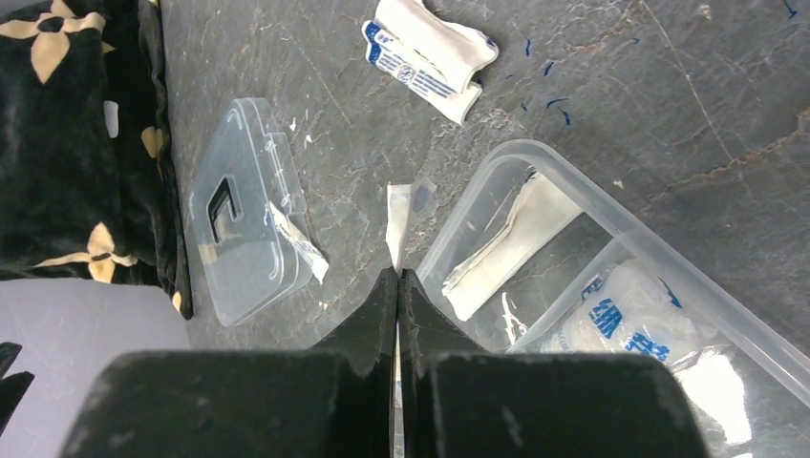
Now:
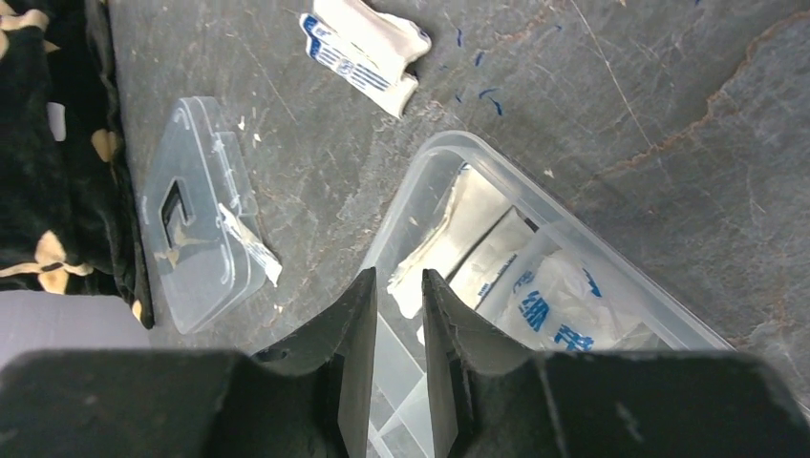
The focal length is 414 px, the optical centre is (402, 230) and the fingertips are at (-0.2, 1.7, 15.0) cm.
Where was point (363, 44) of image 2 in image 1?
[427, 51]
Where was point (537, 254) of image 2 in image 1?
[608, 262]
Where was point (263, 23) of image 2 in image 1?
[320, 28]
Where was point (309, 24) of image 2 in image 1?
[371, 31]
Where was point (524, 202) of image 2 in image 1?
[596, 211]
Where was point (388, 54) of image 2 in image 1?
[454, 63]
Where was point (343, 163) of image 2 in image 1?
[398, 166]
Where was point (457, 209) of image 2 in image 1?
[520, 216]
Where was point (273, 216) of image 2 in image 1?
[322, 215]
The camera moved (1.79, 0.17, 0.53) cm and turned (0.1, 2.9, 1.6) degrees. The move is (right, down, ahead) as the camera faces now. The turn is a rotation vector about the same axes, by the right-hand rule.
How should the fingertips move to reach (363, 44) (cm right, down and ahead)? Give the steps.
Match in image 1: (427, 51)
Lens distortion: small
Corrected for the turn = (427, 51) rotated by (-0.1, -2.9, -1.6) degrees = (401, 52)
Parallax in x = 401 - 363 = 38 px
Pixels from centre = 401 - 402 = -1 px
Depth = (focal length × move right - pixels from centre × move ahead) / parallax = (414 × 1.79 - (-1) × 0.53) / 38 = (741.06 - (-0.53)) / 38 = 741.59 / 38 = 19.5 cm
Right of the camera = (x - centre x) × depth / focal length = (363 - 402) × 19.5 / 414 = -1.8 cm
Down from the camera = (y - centre y) × depth / focal length = (44 - 230) × 19.5 / 414 = -8.8 cm
From the fingertips = (right, down, depth) - fingertips = (-1.8, -8.8, 19.5) - (-0.2, 1.7, 15.0) = (-1.6, -10.5, 4.5) cm
If I closed now, would that point be between the fingertips? no
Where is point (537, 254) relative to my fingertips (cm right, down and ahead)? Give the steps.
Match in image 1: (608, 262)
Lens distortion: small
Corrected for the turn = (608, 262) rotated by (-0.1, -2.9, -1.6) degrees = (583, 257)
Parallax in x = 583 - 537 = 46 px
Pixels from centre = 583 - 402 = 181 px
Depth = (focal length × move right - pixels from centre × move ahead) / parallax = (414 × 1.79 - 181 × 0.53) / 46 = (741.06 - 95.93) / 46 = 645.13 / 46 = 14.0 cm
Right of the camera = (x - centre x) × depth / focal length = (537 - 402) × 14.0 / 414 = 4.6 cm
Down from the camera = (y - centre y) × depth / focal length = (254 - 230) × 14.0 / 414 = 0.8 cm
From the fingertips = (right, down, depth) - fingertips = (4.6, 0.8, 14.0) - (-0.2, 1.7, 15.0) = (4.8, -0.9, -1.0) cm
If I closed now, would that point be between the fingertips? maybe
